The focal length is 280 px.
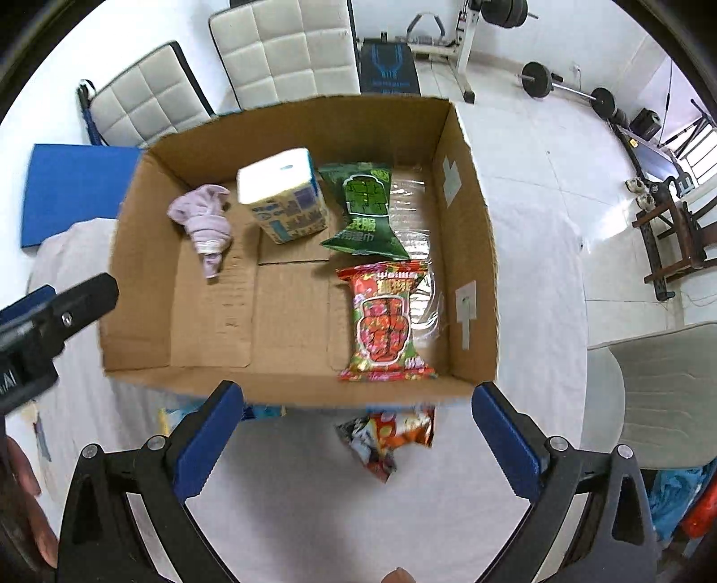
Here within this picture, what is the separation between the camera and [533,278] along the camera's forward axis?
10.42 inches

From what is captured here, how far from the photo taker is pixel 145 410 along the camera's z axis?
258mm

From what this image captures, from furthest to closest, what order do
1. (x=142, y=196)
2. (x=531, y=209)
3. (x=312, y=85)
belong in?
(x=312, y=85) → (x=531, y=209) → (x=142, y=196)

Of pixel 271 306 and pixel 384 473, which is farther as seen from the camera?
pixel 271 306

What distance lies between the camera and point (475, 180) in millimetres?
175

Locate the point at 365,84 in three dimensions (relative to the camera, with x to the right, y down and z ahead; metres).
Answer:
(0.040, -1.051, 0.993)

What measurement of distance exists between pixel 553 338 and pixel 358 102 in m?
0.316

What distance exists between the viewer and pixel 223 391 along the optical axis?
9.1 cm

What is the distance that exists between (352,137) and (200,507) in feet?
1.518

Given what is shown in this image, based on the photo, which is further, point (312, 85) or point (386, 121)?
point (312, 85)

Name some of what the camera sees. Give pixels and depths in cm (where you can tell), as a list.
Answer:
- crumpled lilac cloth (204, 224): 24.0 cm
- yellow tissue pack (284, 202): 20.1 cm
- green snack bag (365, 210): 22.3 cm
- grey chair (663, 395)
- open cardboard box (471, 250): 19.7 cm
- red snack bag (385, 318): 22.5 cm

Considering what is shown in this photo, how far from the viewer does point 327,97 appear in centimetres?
18.8

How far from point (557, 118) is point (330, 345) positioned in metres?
2.093

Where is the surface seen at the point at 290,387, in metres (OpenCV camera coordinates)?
(-0.051, 0.062, 0.198)

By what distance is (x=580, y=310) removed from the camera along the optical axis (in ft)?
0.842

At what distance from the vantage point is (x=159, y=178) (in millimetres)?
231

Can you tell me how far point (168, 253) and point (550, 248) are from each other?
45.6 centimetres

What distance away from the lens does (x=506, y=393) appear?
24.8cm
